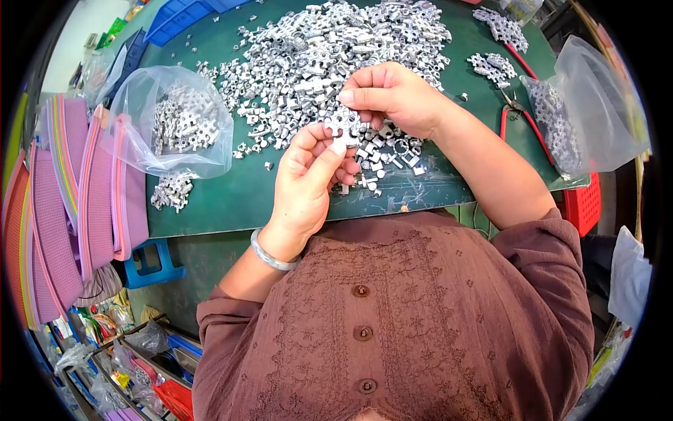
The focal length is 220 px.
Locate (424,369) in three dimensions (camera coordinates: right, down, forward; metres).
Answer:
(0.067, 0.112, 0.109)

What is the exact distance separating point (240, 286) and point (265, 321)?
91 mm

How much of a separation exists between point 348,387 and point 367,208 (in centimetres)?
20.6

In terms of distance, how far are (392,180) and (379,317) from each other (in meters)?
0.17

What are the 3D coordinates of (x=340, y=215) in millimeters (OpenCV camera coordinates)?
(15, 6, 280)

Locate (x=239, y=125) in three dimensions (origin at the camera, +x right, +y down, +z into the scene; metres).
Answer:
(-0.139, -0.131, 0.294)

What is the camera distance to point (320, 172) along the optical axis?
19.0 cm

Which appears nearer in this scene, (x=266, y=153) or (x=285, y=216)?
(x=285, y=216)

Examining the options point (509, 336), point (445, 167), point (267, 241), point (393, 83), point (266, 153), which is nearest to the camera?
point (509, 336)

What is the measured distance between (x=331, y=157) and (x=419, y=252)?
0.12 meters

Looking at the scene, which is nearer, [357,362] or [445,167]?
[357,362]

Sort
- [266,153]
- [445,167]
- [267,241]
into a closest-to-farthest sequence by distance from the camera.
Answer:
[267,241] < [445,167] < [266,153]

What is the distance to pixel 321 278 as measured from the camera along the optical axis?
0.19 m

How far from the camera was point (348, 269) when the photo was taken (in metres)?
0.19

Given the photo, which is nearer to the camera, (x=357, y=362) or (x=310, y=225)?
(x=357, y=362)

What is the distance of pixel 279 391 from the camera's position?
0.381ft

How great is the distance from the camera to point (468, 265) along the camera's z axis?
0.16 m

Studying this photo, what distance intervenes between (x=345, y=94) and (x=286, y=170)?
0.09 meters

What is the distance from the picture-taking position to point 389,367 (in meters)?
0.12

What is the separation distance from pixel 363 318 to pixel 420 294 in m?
0.05

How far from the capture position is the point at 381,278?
6.87 inches

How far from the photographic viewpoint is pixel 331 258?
20.7 centimetres

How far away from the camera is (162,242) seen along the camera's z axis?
97.8cm
